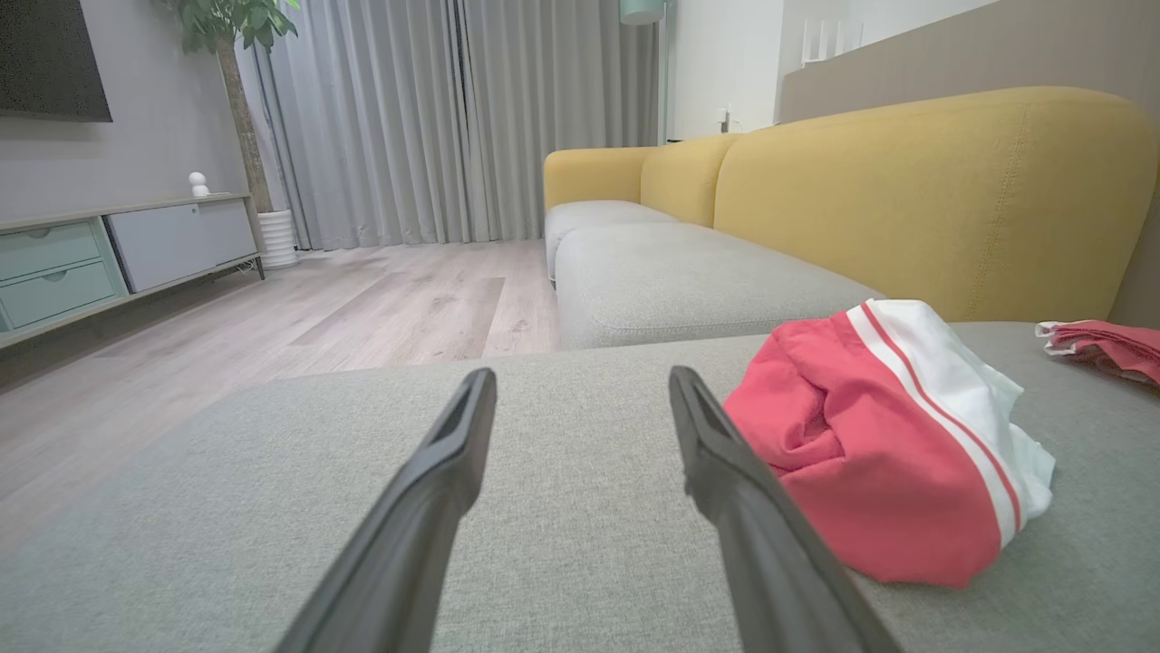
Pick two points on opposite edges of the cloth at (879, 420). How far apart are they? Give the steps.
Physical size ~ 15.8 cm
Edge pixels: (786, 324), (1002, 547)
Apparent size = sqrt((1002 - 786)**2 + (547 - 324)**2) = 310 px
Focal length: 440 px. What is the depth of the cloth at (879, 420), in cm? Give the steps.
Depth = focal length * physical size / apparent size = 440 * 15.8 / 310 = 22.4 cm
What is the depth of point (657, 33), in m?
3.211
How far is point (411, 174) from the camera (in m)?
3.409
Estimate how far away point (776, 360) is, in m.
0.302
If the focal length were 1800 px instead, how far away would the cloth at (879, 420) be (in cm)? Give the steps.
Depth = focal length * physical size / apparent size = 1800 * 15.8 / 310 = 91.7 cm
